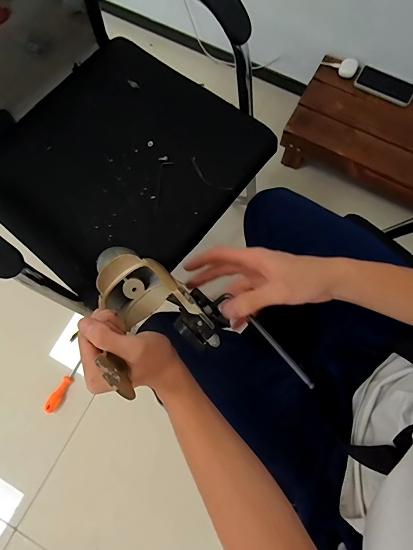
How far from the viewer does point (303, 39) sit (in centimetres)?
104.0

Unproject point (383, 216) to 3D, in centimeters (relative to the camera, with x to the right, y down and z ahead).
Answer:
(60.1, -19.9, 116.1)

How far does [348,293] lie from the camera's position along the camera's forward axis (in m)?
0.353

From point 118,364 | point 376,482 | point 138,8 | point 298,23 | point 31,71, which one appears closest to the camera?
point 118,364

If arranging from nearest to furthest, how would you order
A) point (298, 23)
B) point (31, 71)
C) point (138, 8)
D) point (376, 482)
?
point (376, 482) < point (298, 23) < point (138, 8) < point (31, 71)

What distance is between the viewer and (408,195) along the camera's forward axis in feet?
3.101

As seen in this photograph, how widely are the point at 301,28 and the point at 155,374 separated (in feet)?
3.648

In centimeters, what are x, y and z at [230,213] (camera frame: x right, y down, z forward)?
(7.8, -20.1, 112.2)

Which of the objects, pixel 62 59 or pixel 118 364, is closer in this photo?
pixel 118 364

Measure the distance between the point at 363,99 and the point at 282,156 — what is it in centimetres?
27.6

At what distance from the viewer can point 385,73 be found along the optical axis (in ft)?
3.296

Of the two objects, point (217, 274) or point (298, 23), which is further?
point (298, 23)

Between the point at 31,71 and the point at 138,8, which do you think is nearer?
the point at 138,8

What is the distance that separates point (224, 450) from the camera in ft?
1.085

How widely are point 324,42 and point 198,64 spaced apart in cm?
46.4

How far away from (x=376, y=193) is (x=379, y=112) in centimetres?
23.2

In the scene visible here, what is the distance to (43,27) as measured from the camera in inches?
55.00

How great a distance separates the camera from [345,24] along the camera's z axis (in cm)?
93.0

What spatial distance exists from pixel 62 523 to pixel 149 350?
2.999 ft

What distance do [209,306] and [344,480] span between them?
11.34 inches

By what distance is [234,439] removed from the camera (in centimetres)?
34.8

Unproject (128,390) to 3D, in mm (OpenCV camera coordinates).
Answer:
(-68, 101, 296)

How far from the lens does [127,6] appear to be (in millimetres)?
1177
